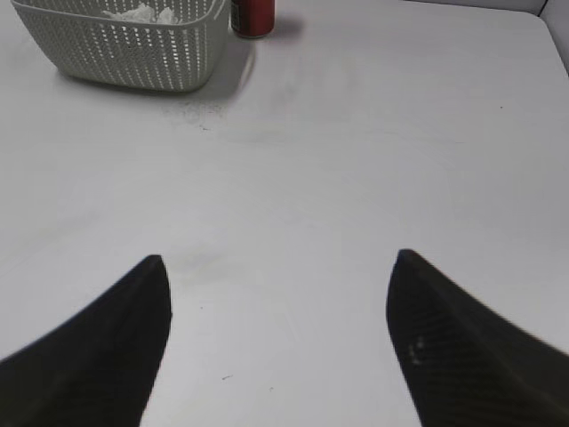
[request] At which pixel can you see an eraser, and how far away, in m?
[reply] I can't tell, because I don't see any eraser.
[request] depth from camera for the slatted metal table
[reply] This image doesn't seem to have a slatted metal table in it.
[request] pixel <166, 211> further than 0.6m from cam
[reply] No
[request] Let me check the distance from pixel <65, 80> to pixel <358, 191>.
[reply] 0.342m
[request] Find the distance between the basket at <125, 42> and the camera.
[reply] 0.406m
